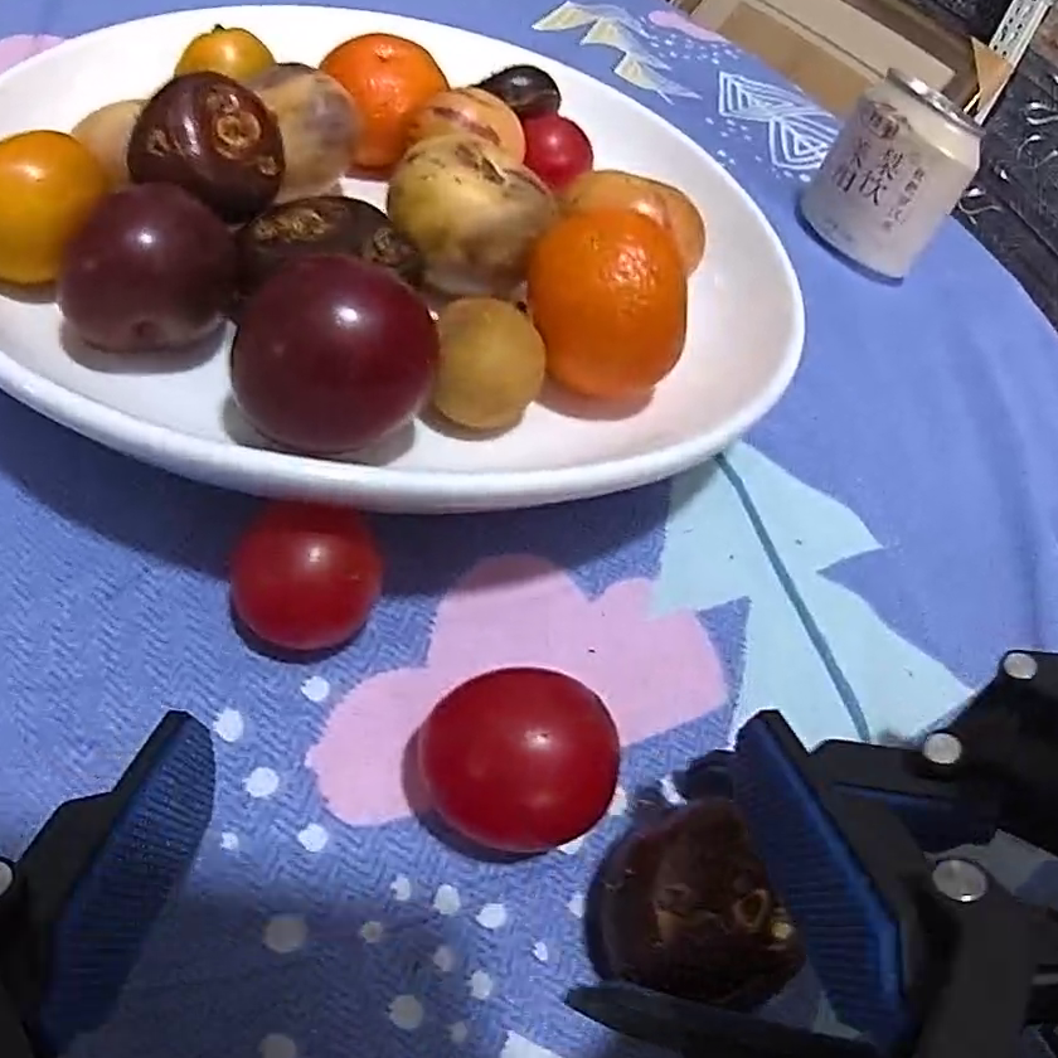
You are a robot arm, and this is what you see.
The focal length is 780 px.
**Can you estimate how wide the red tomato at (522, 757) actually is?
[A] 31 mm [B] 65 mm**
[A] 31 mm

**Nearer to camera: the white plate at (25, 336), or the red tomato at (522, 757)?
[A] the white plate [B] the red tomato**
[B] the red tomato

**How far apart are the white plate at (25, 336) and the red tomato at (522, 757) in real space, point to point?
[A] 67 mm [B] 32 mm [C] 292 mm [D] 140 mm**
[D] 140 mm

